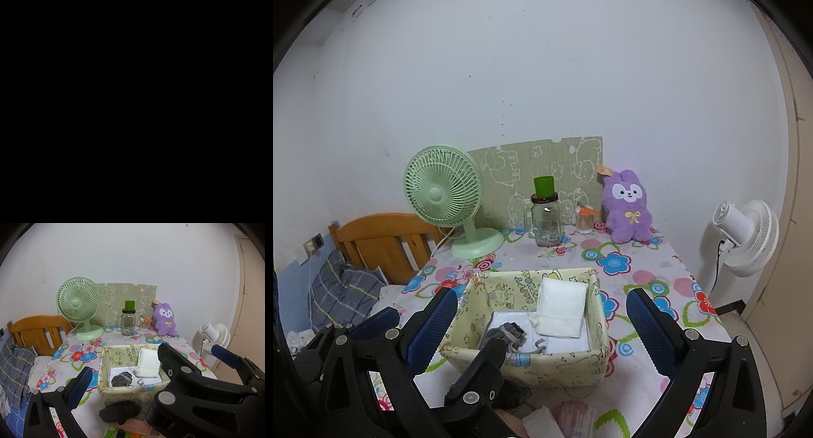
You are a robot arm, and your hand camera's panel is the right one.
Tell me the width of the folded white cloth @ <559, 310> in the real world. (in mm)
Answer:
70 mm
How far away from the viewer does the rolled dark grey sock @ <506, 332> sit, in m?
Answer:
0.275 m
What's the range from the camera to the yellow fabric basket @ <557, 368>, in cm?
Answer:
18.4 cm
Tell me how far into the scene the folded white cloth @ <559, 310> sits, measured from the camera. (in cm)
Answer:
28.5 cm
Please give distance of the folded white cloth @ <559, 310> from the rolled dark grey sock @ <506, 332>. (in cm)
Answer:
8.6 cm
